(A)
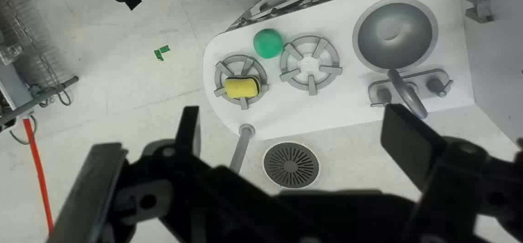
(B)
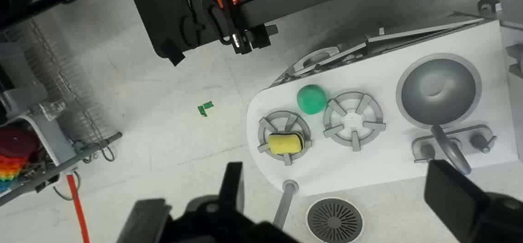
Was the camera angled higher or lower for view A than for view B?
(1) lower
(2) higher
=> 1
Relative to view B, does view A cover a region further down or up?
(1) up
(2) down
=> 2
